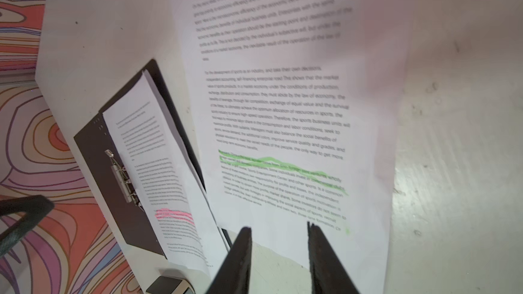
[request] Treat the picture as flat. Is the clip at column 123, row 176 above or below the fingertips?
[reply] above
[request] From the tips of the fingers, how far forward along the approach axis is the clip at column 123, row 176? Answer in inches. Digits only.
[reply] 9.7
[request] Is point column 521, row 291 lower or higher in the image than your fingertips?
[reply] lower
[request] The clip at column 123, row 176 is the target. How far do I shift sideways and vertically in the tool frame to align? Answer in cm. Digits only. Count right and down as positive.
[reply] -29.3, 17.5
